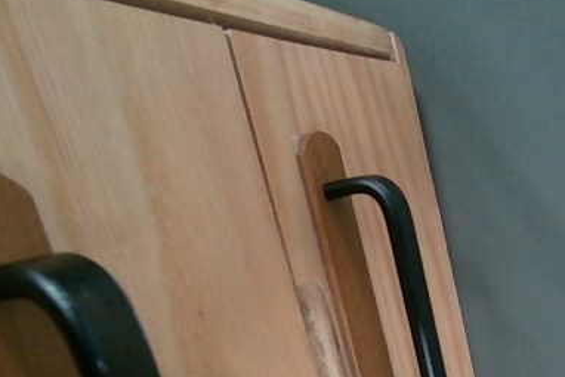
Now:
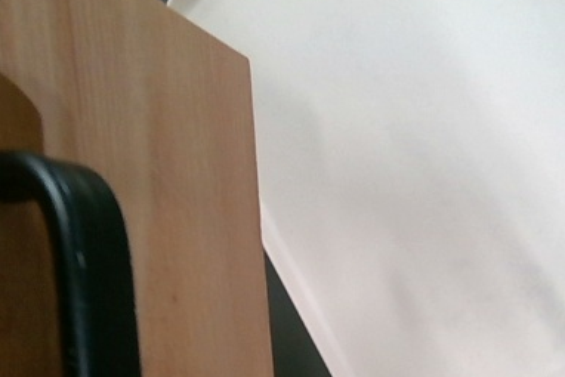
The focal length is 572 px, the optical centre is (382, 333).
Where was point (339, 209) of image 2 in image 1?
out of view
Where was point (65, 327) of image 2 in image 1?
on the gripper
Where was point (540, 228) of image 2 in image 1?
out of view
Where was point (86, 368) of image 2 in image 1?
on the gripper
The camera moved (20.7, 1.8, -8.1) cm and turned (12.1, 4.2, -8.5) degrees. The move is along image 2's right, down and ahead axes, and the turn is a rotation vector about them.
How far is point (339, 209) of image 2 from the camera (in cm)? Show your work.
Same point in image 1: out of view, so can't triangulate
Estimated depth: about 36.9 cm
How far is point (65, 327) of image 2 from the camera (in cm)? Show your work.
Same point in image 1: it moves with the camera, so can't triangulate
Estimated depth: about 10.3 cm
